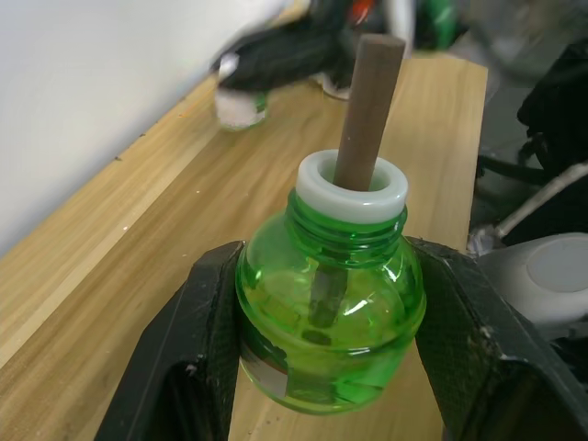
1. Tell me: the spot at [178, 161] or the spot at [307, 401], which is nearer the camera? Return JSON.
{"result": "spot at [307, 401]"}
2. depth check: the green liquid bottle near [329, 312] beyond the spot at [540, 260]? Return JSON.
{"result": false}
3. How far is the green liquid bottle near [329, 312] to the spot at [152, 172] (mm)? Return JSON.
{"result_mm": 309}
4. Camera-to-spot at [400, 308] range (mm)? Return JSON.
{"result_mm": 74}
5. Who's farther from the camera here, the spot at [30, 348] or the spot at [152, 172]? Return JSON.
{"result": "spot at [152, 172]"}
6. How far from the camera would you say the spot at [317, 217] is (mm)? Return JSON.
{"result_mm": 67}
